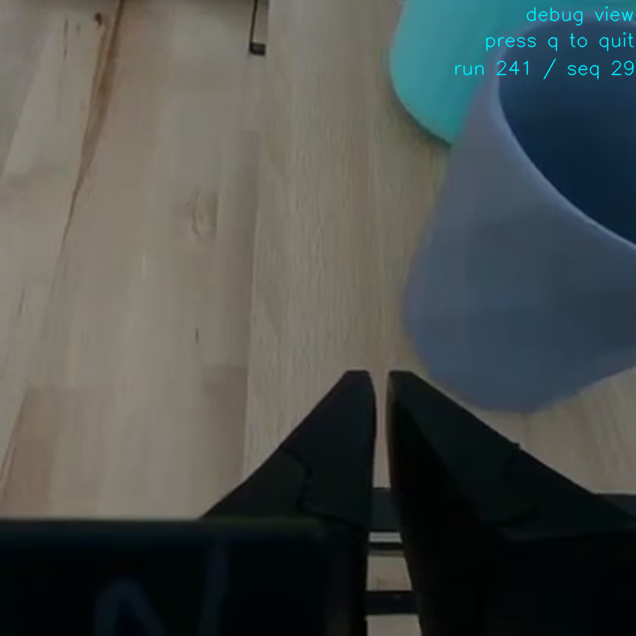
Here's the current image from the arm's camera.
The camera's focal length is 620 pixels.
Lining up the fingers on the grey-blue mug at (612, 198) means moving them 3.1 inches to the right and 0.8 inches up.
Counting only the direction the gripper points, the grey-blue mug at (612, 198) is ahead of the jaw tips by 3.8 inches.
